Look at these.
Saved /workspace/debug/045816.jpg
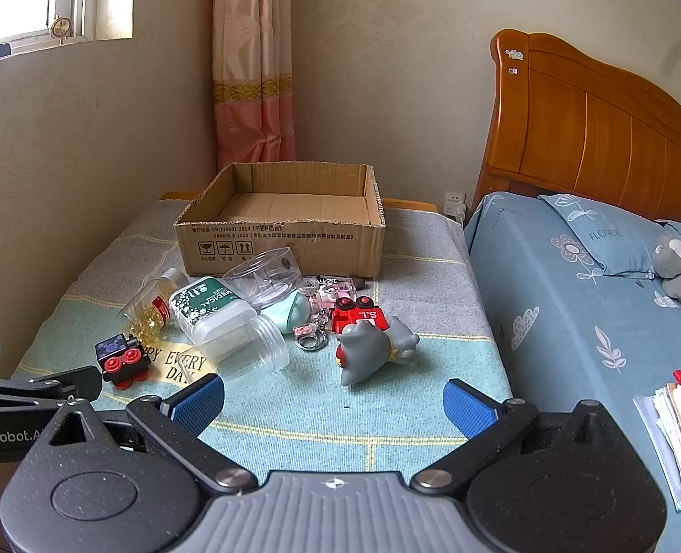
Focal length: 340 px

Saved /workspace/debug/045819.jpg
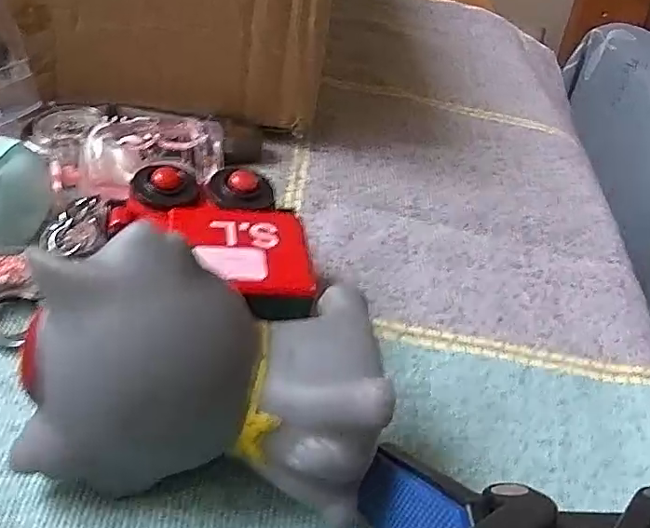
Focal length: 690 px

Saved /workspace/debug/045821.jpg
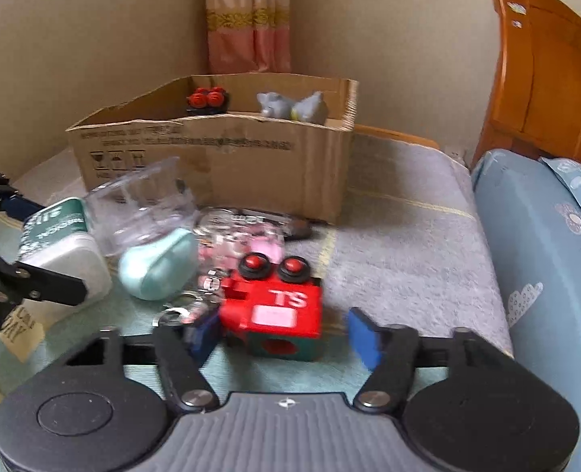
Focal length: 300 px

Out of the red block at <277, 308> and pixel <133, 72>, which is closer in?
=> red block at <277, 308>
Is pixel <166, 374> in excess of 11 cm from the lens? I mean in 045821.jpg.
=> No.
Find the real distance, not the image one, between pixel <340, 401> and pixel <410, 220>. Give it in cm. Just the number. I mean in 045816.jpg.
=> 37.6
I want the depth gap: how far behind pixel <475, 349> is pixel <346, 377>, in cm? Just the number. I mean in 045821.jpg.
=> 6.4
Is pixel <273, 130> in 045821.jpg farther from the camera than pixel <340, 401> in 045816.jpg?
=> No.
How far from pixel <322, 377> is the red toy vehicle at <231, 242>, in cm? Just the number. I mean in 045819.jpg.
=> 5.4
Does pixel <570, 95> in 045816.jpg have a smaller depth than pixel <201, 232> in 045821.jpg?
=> No.
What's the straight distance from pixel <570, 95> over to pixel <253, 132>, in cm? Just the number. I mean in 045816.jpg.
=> 109.2
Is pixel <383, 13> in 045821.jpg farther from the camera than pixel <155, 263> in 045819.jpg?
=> Yes.
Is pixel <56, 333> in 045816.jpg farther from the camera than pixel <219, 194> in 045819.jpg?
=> Yes.
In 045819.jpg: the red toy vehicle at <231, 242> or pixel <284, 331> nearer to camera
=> pixel <284, 331>
